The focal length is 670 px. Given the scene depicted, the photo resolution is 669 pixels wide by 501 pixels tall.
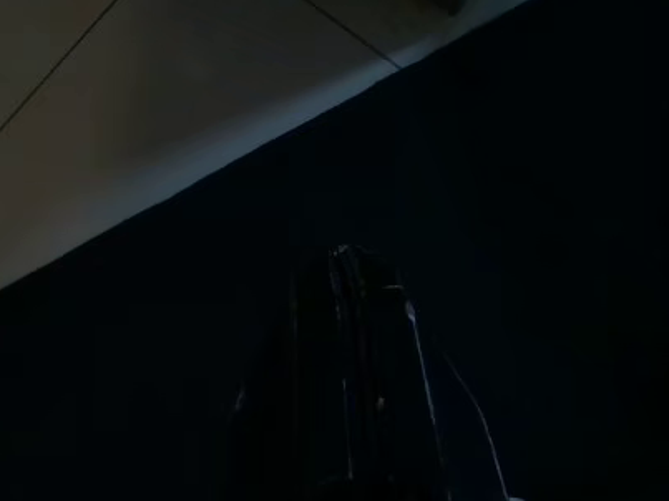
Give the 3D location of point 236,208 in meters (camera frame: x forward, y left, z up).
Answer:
(0.734, 0.107, 0.047)

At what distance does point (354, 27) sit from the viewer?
29.29 inches

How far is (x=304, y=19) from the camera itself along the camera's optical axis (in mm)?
751

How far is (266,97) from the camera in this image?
747mm

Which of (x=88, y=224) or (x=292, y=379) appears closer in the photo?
(x=292, y=379)

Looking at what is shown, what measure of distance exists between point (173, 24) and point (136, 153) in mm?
163

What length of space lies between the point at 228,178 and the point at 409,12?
0.28 m

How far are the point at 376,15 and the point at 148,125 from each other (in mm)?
291

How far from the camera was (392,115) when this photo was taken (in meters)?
0.73

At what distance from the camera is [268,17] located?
2.480ft

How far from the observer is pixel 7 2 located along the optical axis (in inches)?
30.63

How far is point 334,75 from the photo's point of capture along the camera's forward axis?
74.1cm

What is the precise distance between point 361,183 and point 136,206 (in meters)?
0.26

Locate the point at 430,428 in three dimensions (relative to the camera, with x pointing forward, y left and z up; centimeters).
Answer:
(7.0, -1.0, -1.8)

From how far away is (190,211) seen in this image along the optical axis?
2.422 feet

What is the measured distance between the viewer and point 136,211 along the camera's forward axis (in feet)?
2.44

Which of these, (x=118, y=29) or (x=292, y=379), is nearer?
(x=292, y=379)

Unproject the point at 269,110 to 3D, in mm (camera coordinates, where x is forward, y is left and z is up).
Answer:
(744, 72, 159)

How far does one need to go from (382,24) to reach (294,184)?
0.687ft

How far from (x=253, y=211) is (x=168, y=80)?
0.19m

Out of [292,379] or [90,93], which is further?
[90,93]
